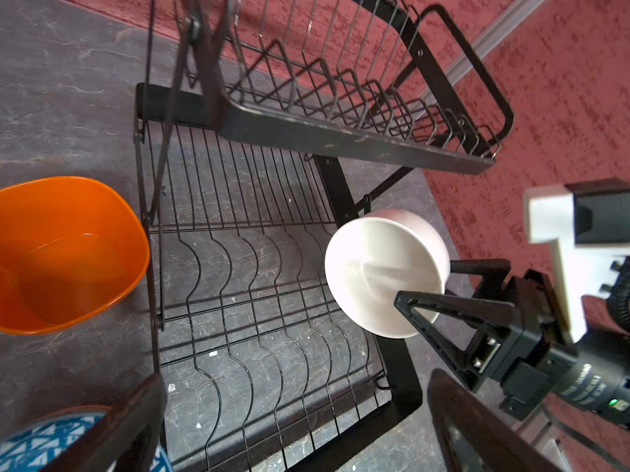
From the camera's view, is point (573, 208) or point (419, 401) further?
point (419, 401)

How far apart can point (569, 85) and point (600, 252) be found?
591mm

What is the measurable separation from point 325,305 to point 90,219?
282mm

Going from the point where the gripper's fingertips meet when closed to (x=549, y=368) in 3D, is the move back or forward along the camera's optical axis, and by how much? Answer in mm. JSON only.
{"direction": "forward", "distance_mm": 75}

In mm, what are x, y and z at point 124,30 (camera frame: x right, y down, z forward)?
(-291, -294, 382)

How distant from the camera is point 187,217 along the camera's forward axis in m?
0.32

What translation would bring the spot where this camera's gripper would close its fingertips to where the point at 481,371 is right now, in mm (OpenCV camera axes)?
(120, 37, 95)

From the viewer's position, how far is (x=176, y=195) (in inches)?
12.44

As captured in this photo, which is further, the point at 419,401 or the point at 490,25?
the point at 490,25

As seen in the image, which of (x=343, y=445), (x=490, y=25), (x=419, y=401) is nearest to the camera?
(x=343, y=445)

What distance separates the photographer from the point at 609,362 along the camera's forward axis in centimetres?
18.1

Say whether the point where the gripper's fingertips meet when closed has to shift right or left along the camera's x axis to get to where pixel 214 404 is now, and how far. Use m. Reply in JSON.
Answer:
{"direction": "left", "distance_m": 0.097}

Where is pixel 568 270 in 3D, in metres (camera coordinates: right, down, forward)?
(0.156, 0.020, 0.176)

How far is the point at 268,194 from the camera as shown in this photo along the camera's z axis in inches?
15.46

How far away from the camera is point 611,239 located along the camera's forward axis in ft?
0.54

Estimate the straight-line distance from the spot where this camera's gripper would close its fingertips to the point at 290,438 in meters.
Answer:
0.25

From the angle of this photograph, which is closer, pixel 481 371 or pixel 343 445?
pixel 481 371

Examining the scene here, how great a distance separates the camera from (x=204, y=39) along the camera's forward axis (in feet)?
0.35

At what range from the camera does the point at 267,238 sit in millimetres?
356

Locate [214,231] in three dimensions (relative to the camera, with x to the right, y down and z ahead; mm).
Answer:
(-130, -5, 331)

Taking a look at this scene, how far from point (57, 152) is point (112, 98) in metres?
0.10

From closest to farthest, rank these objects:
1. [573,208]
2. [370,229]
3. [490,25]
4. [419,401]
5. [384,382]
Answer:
1. [573,208]
2. [370,229]
3. [419,401]
4. [384,382]
5. [490,25]

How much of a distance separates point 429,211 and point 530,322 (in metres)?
0.53

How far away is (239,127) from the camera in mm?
107

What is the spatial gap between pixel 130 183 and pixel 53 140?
86 millimetres

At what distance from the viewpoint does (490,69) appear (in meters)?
0.67

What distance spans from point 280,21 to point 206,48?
0.48 m
